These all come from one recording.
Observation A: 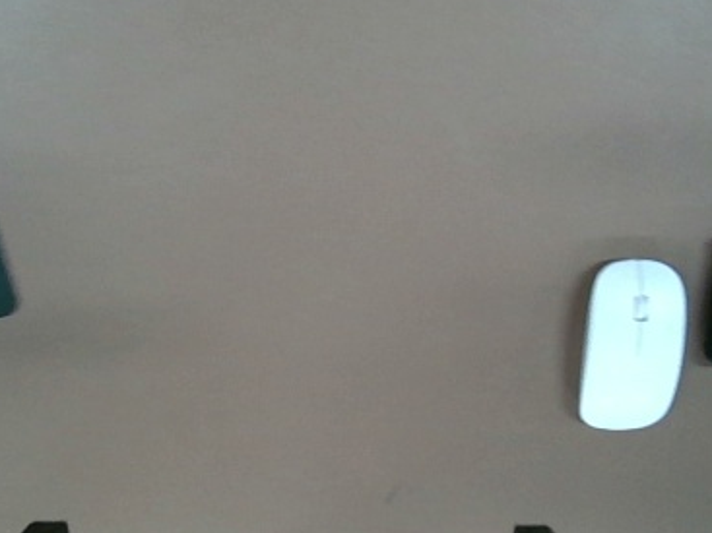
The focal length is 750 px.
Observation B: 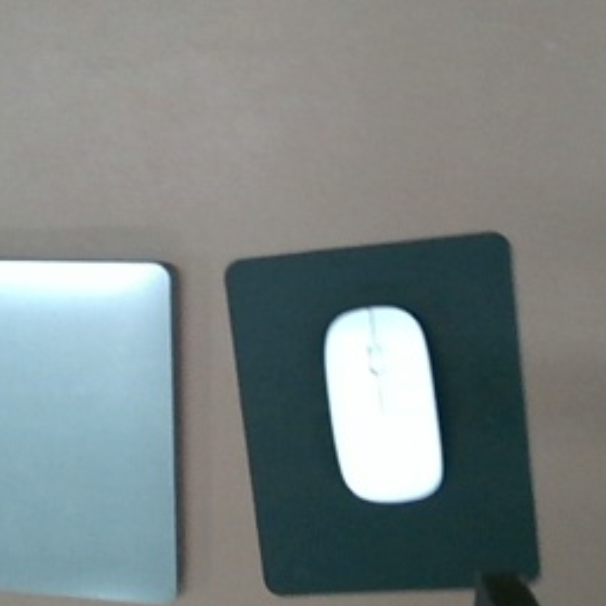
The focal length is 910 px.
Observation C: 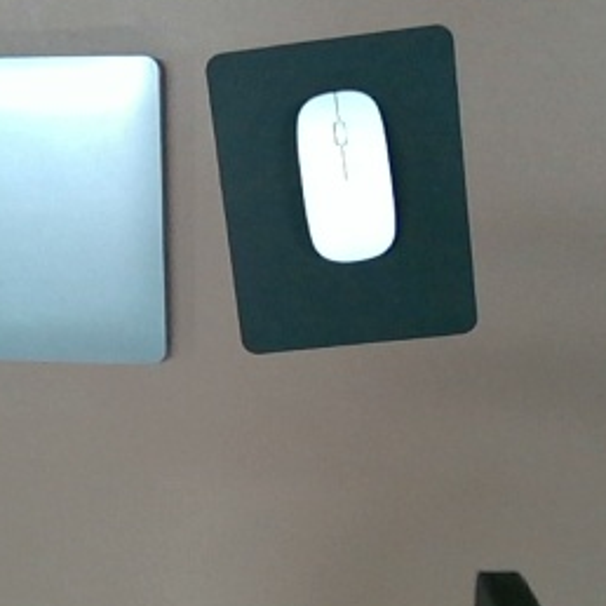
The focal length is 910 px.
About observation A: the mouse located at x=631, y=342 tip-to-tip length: 11cm
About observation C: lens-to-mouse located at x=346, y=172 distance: 60cm
